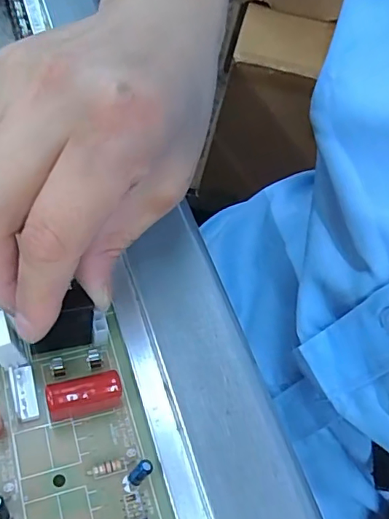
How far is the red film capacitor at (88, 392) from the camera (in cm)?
18.4
